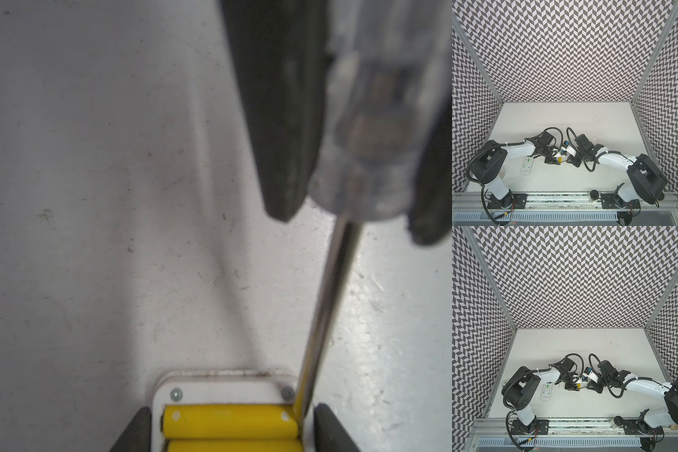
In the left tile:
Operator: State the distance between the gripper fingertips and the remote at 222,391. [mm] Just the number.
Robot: 10
